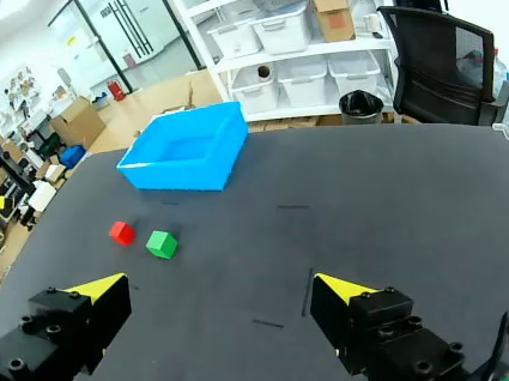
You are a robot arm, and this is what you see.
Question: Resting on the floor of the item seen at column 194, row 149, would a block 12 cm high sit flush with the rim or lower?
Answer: nope

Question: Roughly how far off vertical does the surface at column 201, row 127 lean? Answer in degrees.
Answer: 4

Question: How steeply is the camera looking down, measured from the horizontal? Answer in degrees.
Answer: 44

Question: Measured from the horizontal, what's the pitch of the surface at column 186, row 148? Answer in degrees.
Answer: 4

